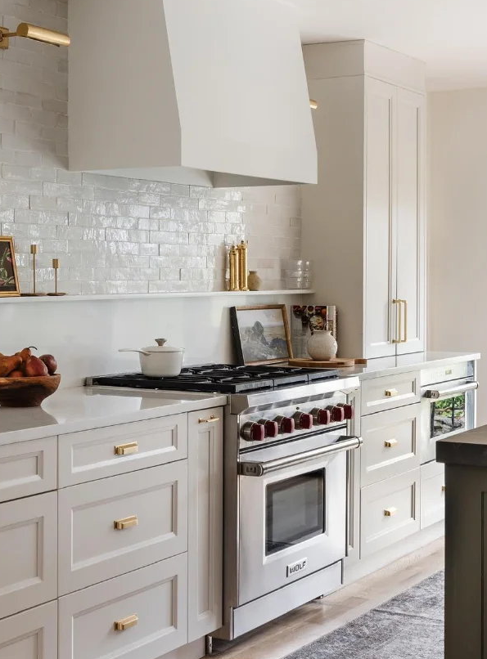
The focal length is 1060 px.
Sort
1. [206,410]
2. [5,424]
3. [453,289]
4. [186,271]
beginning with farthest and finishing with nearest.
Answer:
[453,289], [186,271], [206,410], [5,424]

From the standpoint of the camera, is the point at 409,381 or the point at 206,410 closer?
the point at 206,410

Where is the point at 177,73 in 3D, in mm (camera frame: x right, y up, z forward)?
(-255, 984, 4043)

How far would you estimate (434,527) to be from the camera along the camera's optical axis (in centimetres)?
593

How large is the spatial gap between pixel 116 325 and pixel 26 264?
62cm

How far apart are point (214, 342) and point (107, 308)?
84cm

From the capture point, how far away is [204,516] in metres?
3.84

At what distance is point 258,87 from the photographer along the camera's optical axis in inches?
182

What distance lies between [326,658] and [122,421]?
1273mm

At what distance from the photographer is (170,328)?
479 centimetres

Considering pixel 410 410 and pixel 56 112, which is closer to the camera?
pixel 56 112

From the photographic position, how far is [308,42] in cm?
563

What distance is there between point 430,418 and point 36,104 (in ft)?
9.12

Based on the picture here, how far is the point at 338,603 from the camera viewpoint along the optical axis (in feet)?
15.3

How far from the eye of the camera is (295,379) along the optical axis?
14.1 ft

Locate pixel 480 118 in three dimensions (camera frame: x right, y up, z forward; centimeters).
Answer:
(152, 136, 686)

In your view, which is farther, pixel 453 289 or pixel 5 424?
pixel 453 289

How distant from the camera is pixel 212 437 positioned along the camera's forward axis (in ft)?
12.7

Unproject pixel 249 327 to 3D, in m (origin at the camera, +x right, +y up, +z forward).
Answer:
(0.03, 0.01, 5.32)

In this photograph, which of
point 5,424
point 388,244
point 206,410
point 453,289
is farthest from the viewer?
point 453,289

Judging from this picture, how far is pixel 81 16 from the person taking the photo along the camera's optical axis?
13.8ft

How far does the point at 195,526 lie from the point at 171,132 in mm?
1484

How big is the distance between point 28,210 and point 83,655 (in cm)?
165
